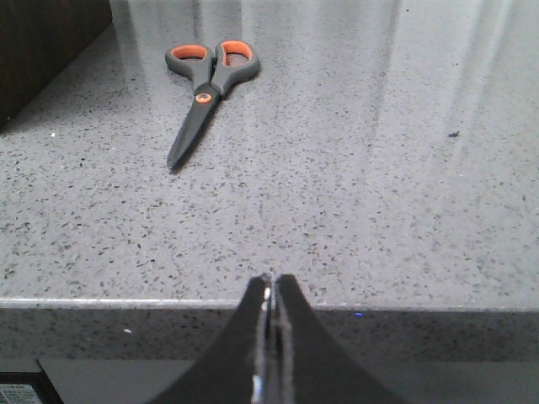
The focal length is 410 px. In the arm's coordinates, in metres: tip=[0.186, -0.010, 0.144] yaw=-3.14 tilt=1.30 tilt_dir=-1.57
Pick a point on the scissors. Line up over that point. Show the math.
Scissors: pixel (205, 87)
Spot straight below the gripper: (275, 377)
Offset right in the picture ~ -0.046 m
Offset up in the picture ~ 0.216 m
Picture right, in the arm's axes = (cos(yaw), sin(yaw)) = (cos(-3.14), sin(-3.14)) = (-1.000, -0.002)
Picture up, in the arm's axes = (-sin(yaw), cos(yaw)) = (0.002, -1.000)
Move = offset right * picture right + offset up * picture up = -0.046 * (-1.000, -0.002) + 0.216 * (0.002, -1.000) = (0.046, -0.216) m
Goal = tip + move = (0.186, -0.010) + (0.046, -0.216) = (0.232, -0.226) m
Distance to move = sqrt(0.046**2 + (-0.216)**2) = 0.221 m
Lined up before the move (within 0.02 m)? 0.221 >= 0.02, so no
